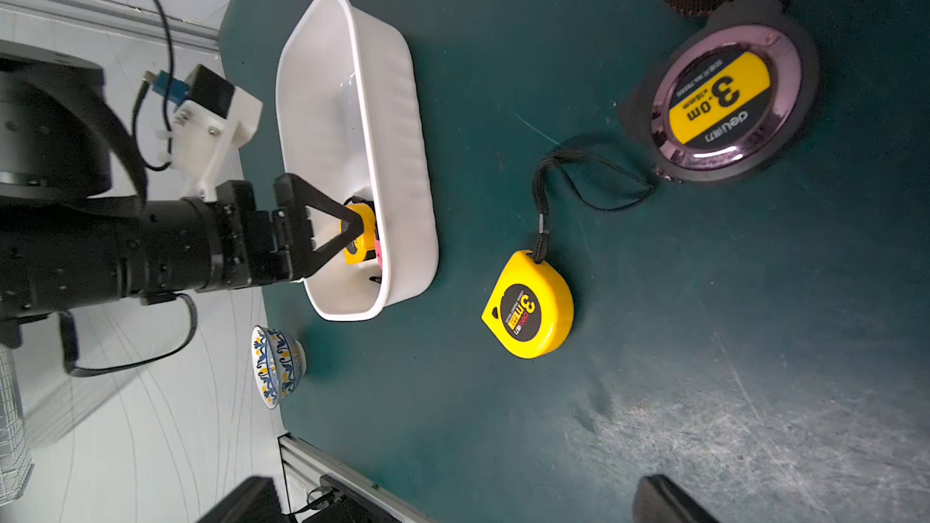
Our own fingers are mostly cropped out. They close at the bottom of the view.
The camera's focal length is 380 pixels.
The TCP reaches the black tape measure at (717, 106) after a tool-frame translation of 4 in to the right, 3 in up and 4 in forward.
